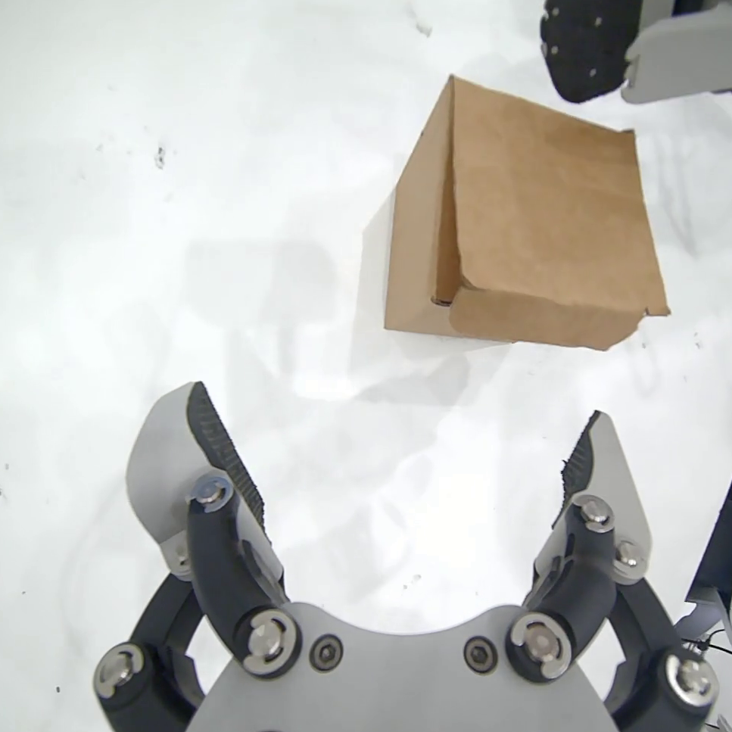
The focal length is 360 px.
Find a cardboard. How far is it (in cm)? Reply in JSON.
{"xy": [521, 232], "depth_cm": 11.6}
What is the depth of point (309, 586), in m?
0.20
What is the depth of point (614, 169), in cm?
13.2
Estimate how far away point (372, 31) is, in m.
0.18
